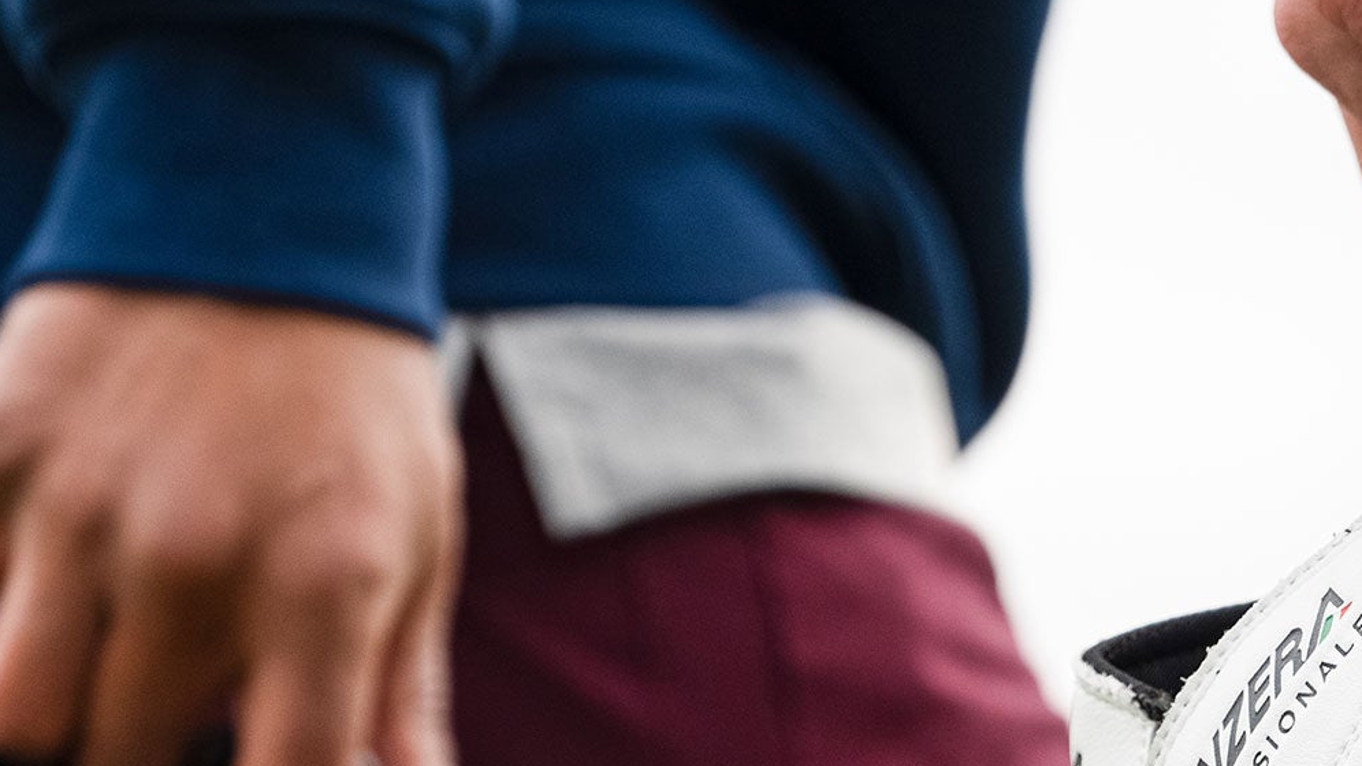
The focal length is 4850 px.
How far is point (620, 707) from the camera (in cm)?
112.5
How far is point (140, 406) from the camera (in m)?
0.97
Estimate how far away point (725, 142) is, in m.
1.14
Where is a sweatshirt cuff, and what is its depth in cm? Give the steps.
Location: (257, 174)
Opposite edges: (56, 166), (447, 182)
Size in pixels = sqrt((447 - 56)^2 + (182 - 166)^2) = 391 px
Physical size ≈ 7.9 cm
Depth = focal length * physical size / size in pixels = 4850 * 7.9 / 391 = 98.0 cm
